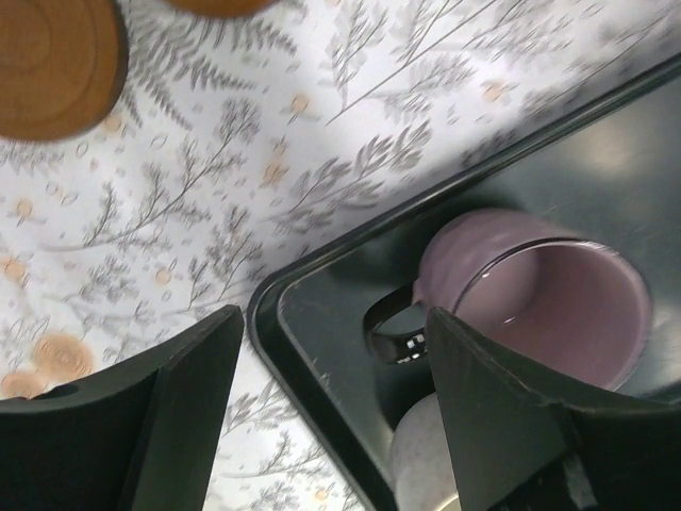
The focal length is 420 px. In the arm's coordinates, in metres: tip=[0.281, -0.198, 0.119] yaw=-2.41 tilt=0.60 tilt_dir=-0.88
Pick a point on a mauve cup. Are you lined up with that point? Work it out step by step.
Mauve cup: pixel (554, 295)
Where the gripper would land, going straight down: (331, 252)
Gap right in the picture ≈ 0.128 m
Gap up in the picture ≈ -0.025 m
Picture right, in the arm's axes = (cos(yaw), sin(yaw)) = (cos(-2.41), sin(-2.41)) = (-0.744, -0.668)
Picture up, in the arm's axes = (-sin(yaw), cos(yaw)) = (0.668, -0.744)
Move = gap right * picture right + gap up * picture up = 0.128 * (-0.744, -0.668) + (-0.025) * (0.668, -0.744) = (-0.112, -0.067) m
Target = tip + move = (0.281, -0.198) + (-0.112, -0.067) = (0.169, -0.265) m
Length of the move = sqrt((-0.112)^2 + (-0.067)^2) = 0.131 m
Lined up (within 0.02 m)? 0.131 >= 0.02, so no
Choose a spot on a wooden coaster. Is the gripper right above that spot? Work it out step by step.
Wooden coaster: pixel (62, 47)
Where the gripper would land, going straight down: (331, 252)
Gap right in the picture ≈ -0.137 m
Gap up in the picture ≈ 0.107 m
Picture right, in the arm's axes = (cos(yaw), sin(yaw)) = (cos(-2.41), sin(-2.41)) = (-0.744, -0.668)
Picture up, in the arm's axes = (-sin(yaw), cos(yaw)) = (0.668, -0.744)
Move = gap right * picture right + gap up * picture up = -0.137 * (-0.744, -0.668) + 0.107 * (0.668, -0.744) = (0.173, 0.012) m
Target = tip + move = (0.281, -0.198) + (0.173, 0.012) = (0.454, -0.186) m
Length of the move = sqrt(0.173^2 + 0.012^2) = 0.173 m
Lined up (within 0.02 m)? 0.173 >= 0.02, so no
